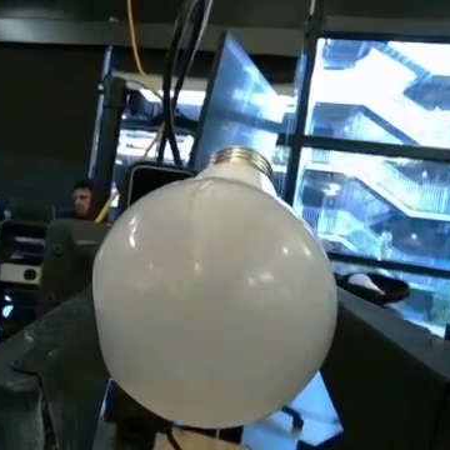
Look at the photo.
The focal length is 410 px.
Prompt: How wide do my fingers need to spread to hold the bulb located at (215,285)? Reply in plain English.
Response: The width of the bulb located at (215,285) is 2.1 inches.

